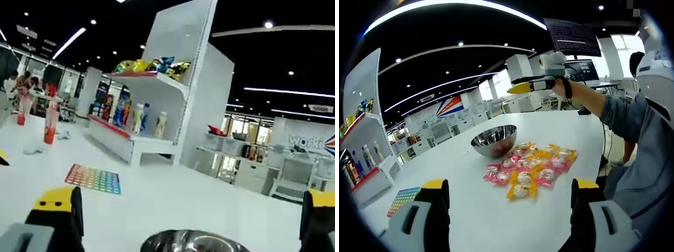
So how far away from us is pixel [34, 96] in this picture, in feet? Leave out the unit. 15.3
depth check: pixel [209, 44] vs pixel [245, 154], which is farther pixel [209, 44]
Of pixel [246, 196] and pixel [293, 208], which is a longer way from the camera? pixel [246, 196]
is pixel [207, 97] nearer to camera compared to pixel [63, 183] No
